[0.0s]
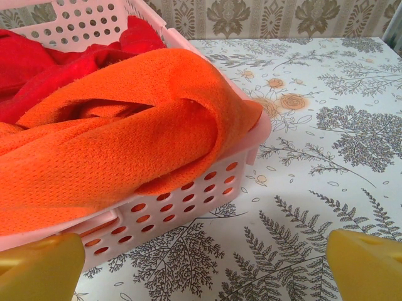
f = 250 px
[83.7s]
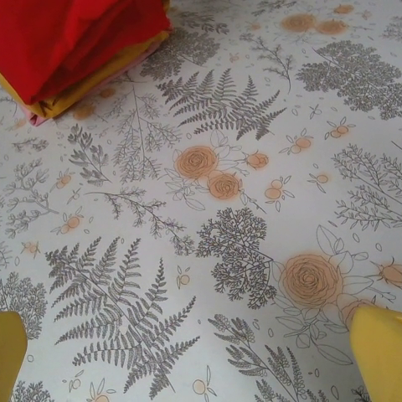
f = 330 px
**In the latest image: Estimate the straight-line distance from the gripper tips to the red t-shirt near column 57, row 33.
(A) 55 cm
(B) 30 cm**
(B) 30 cm

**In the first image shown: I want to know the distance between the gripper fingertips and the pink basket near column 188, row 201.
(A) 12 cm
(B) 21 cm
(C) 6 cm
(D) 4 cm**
(C) 6 cm

